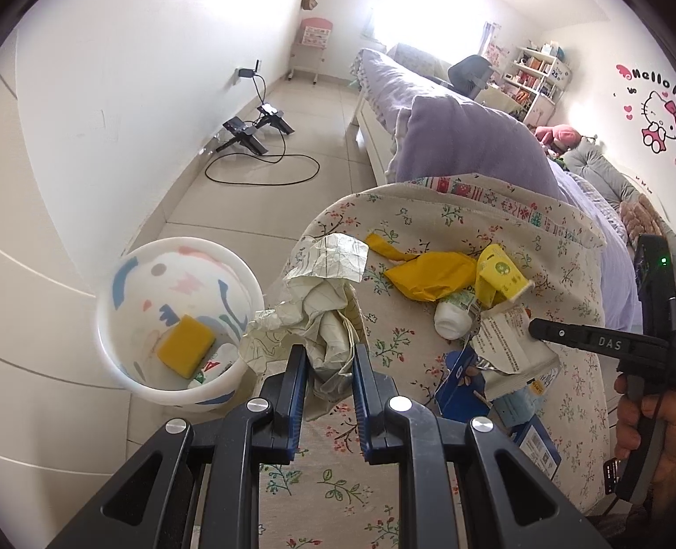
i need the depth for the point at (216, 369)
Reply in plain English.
Looking through the camera, the point at (216, 369) is about 33.3 cm away.
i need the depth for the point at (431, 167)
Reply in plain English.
Looking through the camera, the point at (431, 167) is about 32.6 cm away.
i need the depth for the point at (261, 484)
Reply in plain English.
Looking through the camera, the point at (261, 484) is about 14.6 cm away.
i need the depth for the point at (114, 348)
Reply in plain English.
Looking through the camera, the point at (114, 348) is about 19.9 cm away.
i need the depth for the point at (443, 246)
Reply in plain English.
Looking through the camera, the point at (443, 246) is about 34.6 cm away.
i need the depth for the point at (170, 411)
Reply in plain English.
Looking through the camera, the point at (170, 411) is about 30.3 cm away.
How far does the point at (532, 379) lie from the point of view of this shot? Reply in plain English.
From the lens, the point at (532, 379) is about 16.9 cm away.
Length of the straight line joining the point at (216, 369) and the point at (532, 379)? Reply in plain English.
The point at (216, 369) and the point at (532, 379) sit about 37.1 cm from each other.
